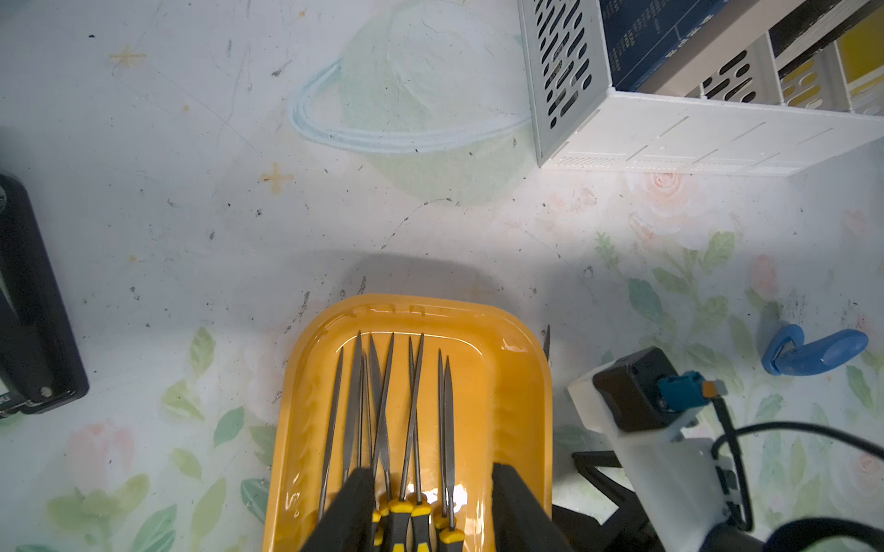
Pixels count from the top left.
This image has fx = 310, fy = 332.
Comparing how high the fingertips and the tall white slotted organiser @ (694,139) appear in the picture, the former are lower.
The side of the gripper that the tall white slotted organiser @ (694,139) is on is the right.
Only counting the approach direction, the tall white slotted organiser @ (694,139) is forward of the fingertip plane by 0.241 m.
